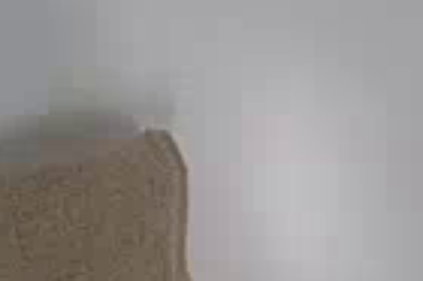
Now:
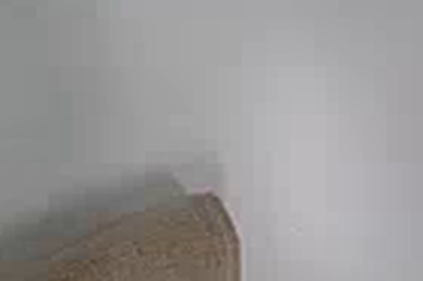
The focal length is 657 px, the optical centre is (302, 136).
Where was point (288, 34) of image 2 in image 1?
[252, 37]
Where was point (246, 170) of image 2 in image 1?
[213, 168]
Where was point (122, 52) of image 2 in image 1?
[89, 53]
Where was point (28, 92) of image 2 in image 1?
out of view
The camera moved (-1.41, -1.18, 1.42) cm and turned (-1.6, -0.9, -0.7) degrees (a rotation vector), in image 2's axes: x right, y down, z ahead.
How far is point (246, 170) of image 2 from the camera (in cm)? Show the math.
In image 1: (213, 168)
Lens distortion: small
With the camera's turn undone = (213, 168) rotated by (1.6, 0.9, 0.7) degrees = (223, 149)
Shift in x = 223 − 246 = -23 px
Pixels from centre = 223 − 302 = -79 px
Depth = (focal length × move right − pixels from centre × move ahead) / shift = (657 × (-1.41) − (-79) × 1.42) / (-23) = (-926.37 − (-112.18)) / (-23) = -814.19 / (-23) = 35.4 cm
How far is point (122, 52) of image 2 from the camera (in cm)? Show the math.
In image 1: (89, 53)
Lens distortion: small
With the camera's turn undone = (89, 53) rotated by (1.6, 0.9, 0.7) degrees = (101, 32)
Shift in x = 101 − 122 = -21 px
Pixels from centre = 101 − 302 = -201 px
Depth = (focal length × move right − pixels from centre × move ahead) / shift = (657 × (-1.41) − (-201) × 1.42) / (-21) = (-926.37 − (-285.42)) / (-21) = -640.95 / (-21) = 30.5 cm
